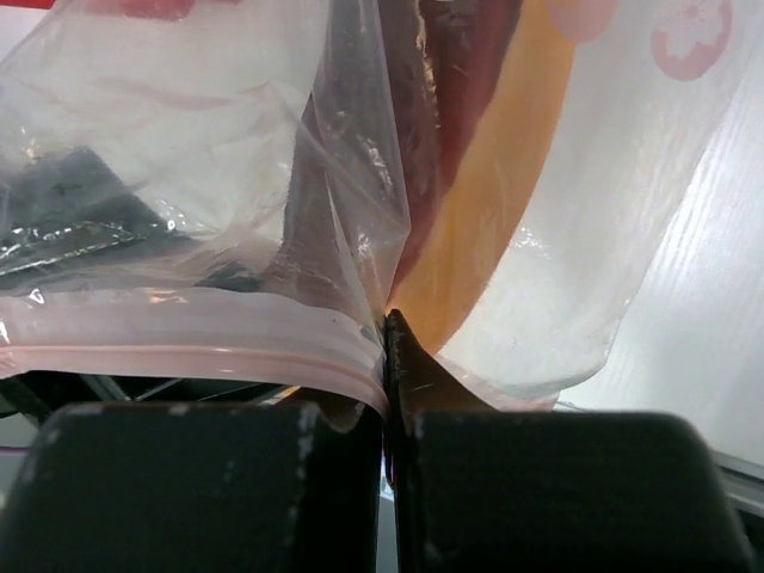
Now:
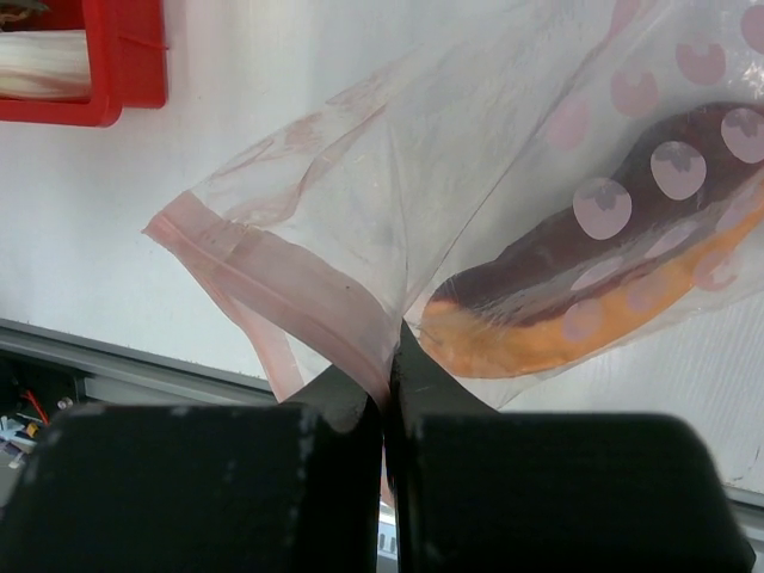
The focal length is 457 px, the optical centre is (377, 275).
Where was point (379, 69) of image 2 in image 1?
out of view
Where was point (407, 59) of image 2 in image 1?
out of view
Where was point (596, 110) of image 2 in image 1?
out of view
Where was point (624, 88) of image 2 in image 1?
out of view
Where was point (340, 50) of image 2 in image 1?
out of view
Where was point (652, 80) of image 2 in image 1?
out of view
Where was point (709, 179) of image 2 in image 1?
out of view
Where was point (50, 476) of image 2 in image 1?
on the gripper
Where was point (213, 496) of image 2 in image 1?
on the gripper
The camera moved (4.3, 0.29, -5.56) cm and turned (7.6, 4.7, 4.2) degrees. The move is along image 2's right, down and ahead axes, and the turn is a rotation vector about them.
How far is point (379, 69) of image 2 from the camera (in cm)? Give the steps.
Match in image 1: out of view, so can't triangulate
Estimated depth: about 32.3 cm
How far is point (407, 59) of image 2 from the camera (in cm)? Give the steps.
Match in image 1: out of view, so can't triangulate
Estimated depth: about 32.0 cm
